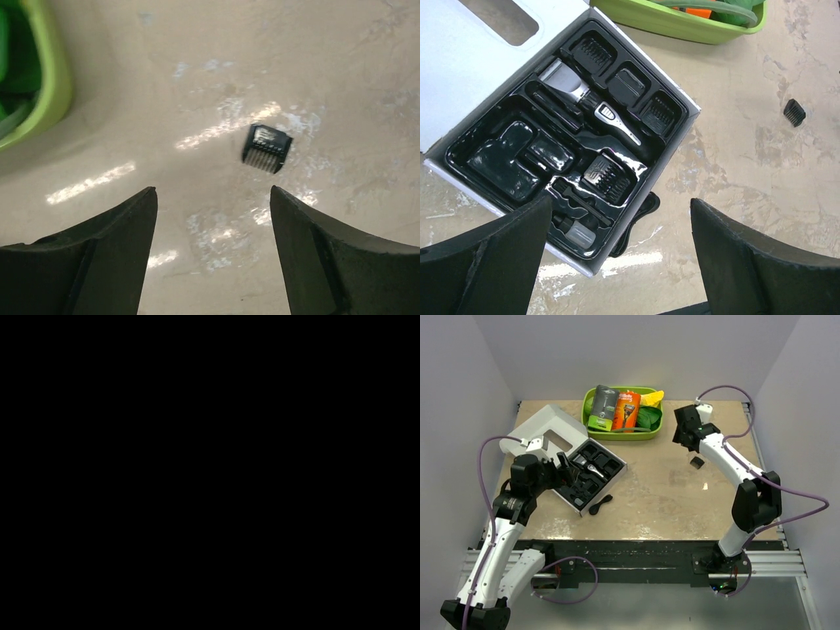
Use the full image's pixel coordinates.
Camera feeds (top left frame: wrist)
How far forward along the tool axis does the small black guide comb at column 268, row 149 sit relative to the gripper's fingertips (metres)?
0.117 m
